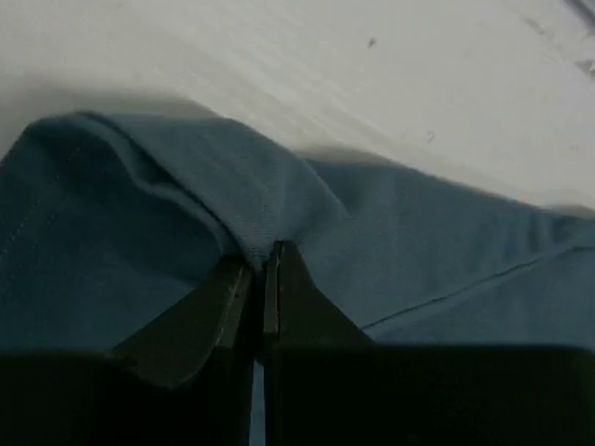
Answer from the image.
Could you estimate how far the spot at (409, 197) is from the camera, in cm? 21.8 centimetres
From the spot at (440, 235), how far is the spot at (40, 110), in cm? 15.1 centimetres
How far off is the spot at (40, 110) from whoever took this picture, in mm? 164 millimetres
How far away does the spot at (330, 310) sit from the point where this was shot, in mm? 97 millimetres
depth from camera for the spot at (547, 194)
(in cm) 26.2 centimetres
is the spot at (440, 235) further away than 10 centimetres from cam Yes
